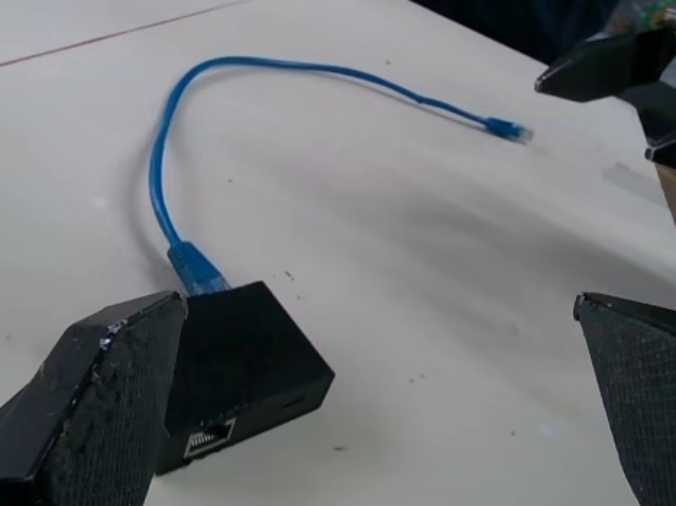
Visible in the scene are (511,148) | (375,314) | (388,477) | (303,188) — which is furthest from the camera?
(511,148)

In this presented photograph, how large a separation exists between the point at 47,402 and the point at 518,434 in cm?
16.3

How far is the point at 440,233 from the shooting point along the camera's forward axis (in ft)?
0.905

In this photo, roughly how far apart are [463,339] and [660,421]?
142 mm

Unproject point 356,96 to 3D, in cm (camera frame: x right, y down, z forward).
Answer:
(1.2, -10.3, 37.8)

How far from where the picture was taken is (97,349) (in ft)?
0.233

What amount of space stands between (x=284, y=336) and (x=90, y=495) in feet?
0.348

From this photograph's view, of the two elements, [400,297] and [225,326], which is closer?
[225,326]

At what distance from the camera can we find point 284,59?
381 mm

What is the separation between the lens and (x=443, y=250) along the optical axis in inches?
10.42

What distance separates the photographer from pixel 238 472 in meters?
0.145

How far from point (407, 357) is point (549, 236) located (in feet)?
0.511

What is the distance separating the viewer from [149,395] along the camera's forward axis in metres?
0.083

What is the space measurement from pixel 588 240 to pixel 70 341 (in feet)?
1.031

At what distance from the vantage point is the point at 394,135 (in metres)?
0.350

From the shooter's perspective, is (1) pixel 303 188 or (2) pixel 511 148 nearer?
(1) pixel 303 188

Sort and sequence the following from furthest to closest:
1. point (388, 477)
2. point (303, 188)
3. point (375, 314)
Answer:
point (303, 188), point (375, 314), point (388, 477)

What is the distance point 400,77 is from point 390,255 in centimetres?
23.2

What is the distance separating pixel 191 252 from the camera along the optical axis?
0.196 m

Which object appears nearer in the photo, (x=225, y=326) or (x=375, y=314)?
(x=225, y=326)

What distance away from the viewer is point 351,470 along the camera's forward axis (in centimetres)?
15.6

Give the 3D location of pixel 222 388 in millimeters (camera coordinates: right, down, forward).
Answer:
(-30, 36, 148)

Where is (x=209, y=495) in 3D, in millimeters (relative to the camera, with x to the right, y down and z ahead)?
(-31, 59, 137)
